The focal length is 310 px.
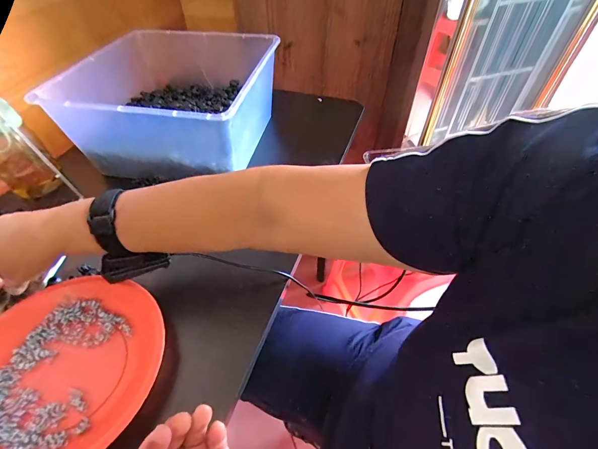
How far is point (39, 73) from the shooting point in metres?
0.697

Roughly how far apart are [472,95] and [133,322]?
0.909 metres

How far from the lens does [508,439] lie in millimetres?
176

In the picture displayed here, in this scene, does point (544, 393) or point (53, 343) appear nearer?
point (544, 393)

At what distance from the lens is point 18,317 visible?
1.118 feet

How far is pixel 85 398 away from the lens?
30.3 centimetres

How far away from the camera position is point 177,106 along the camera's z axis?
553 millimetres

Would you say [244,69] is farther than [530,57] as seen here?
No

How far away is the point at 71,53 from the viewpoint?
2.304 feet

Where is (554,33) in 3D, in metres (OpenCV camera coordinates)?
(0.591, -0.442, 0.716)

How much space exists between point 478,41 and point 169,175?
723 mm

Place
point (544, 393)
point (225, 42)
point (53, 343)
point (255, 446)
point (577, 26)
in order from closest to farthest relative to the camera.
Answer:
1. point (544, 393)
2. point (53, 343)
3. point (225, 42)
4. point (577, 26)
5. point (255, 446)

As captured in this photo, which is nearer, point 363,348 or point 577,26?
point 363,348

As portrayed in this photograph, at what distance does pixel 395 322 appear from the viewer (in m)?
0.484

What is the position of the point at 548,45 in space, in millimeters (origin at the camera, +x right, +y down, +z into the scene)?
(595, -428, 738)

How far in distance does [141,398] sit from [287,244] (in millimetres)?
195

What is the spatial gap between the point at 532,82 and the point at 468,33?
303mm

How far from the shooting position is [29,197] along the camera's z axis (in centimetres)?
49.5

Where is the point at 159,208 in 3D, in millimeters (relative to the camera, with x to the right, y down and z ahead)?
(-134, -15, 297)

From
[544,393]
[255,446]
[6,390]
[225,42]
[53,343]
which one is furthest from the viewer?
[255,446]

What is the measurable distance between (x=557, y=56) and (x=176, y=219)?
986 millimetres

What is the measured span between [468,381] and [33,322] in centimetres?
42.8

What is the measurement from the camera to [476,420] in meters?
0.189
